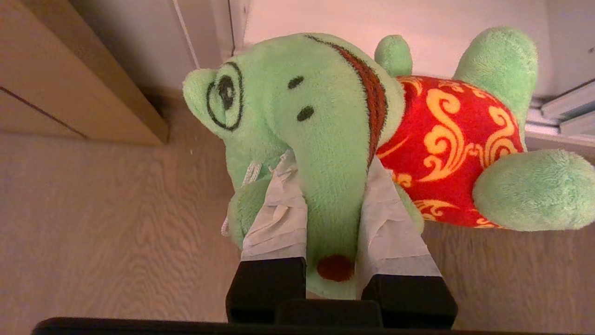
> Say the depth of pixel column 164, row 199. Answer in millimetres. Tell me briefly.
Roughly 618mm from the viewpoint.
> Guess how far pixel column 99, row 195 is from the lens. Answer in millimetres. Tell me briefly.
About 603mm.
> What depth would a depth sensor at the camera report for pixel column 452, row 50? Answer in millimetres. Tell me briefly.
706mm, roughly.
